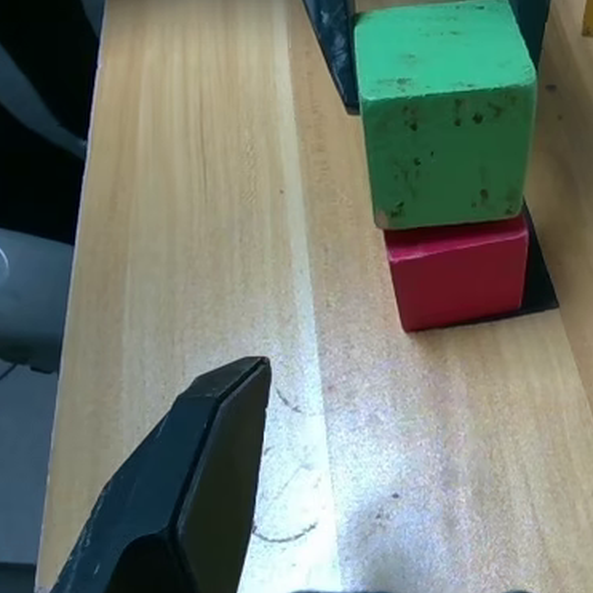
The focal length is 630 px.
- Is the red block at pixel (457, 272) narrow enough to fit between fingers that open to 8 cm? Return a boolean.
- True
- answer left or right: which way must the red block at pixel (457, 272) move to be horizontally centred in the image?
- Left.
